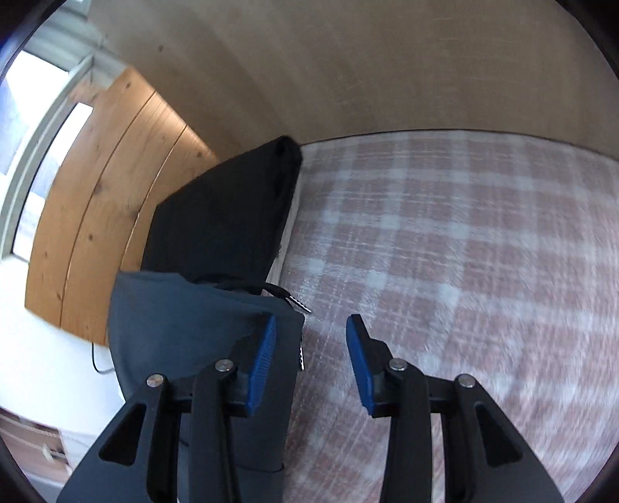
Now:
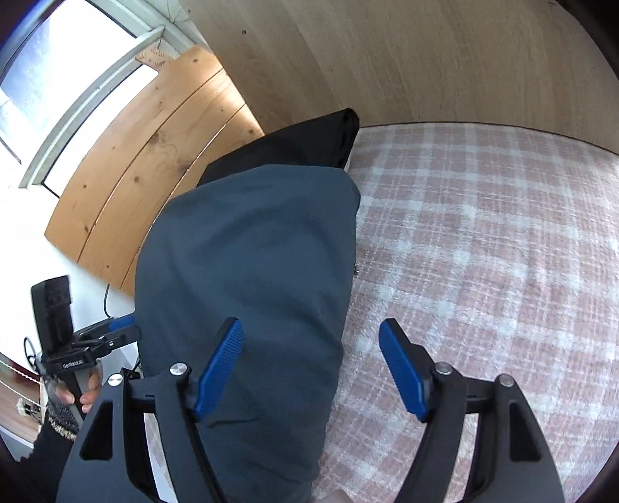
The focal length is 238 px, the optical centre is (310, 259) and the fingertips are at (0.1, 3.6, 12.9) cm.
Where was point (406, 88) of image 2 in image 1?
[363, 87]
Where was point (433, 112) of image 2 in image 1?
[406, 116]
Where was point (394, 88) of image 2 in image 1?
[348, 90]
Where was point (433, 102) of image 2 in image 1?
[405, 103]
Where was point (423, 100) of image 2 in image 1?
[390, 102]
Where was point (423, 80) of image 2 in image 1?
[386, 74]
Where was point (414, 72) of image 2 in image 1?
[373, 67]
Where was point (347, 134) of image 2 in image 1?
[284, 172]
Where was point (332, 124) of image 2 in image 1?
[261, 166]
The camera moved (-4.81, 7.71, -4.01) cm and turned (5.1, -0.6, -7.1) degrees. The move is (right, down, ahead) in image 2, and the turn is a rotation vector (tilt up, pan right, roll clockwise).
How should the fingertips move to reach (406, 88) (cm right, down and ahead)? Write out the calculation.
In image 1: (363, 87)
Lens distortion: too large to triangulate
Estimated depth ≈ 20.1 cm
Right of the camera ≈ 10.9 cm
Down from the camera ≈ -19.4 cm
Offset = (right, down, depth) - fingertips = (10.9, -19.4, 20.1) - (0.1, 3.6, 12.9) = (10.8, -23.0, 7.2) cm
If I closed now, would that point be between the fingertips? no
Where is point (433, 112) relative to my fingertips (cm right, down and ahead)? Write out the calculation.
In image 1: (406, 116)
Lens distortion: too large to triangulate
Estimated depth ≈ 20.5 cm
Right of the camera ≈ 14.1 cm
Down from the camera ≈ -16.7 cm
Offset = (right, down, depth) - fingertips = (14.1, -16.7, 20.5) - (0.1, 3.6, 12.9) = (14.0, -20.3, 7.6) cm
If I closed now, would that point be between the fingertips? no
